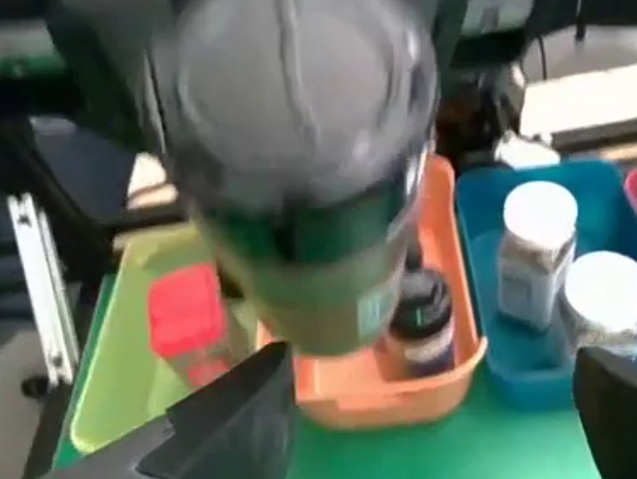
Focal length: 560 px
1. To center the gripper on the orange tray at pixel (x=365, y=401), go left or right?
I'm going with left.
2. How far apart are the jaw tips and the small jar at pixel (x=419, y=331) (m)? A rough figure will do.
That's about 0.22m.
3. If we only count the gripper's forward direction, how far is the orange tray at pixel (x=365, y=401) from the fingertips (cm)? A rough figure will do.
The orange tray at pixel (x=365, y=401): 20cm.
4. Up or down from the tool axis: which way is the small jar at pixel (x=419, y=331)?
Move down.
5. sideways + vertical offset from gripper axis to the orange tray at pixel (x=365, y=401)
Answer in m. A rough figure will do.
It's 0.02m left and 0.14m down.
